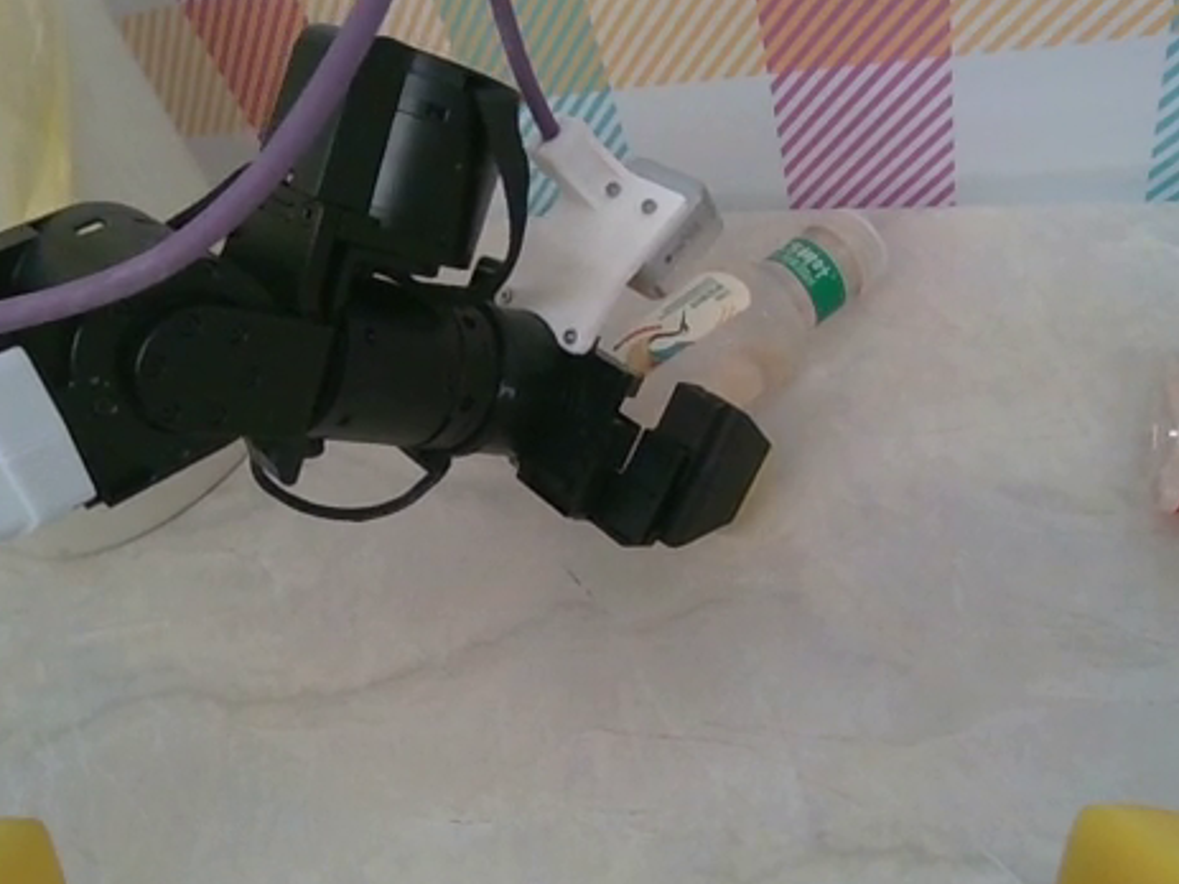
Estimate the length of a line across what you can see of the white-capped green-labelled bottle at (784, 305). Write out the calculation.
Actual size ≈ 14.4 cm
Edges: (640, 392), (882, 247)
Size in pixels = √((882 − 640)² + (392 − 247)²) = 282 px
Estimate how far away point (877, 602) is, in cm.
39.0
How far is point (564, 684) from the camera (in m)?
0.412
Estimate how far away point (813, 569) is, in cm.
40.8
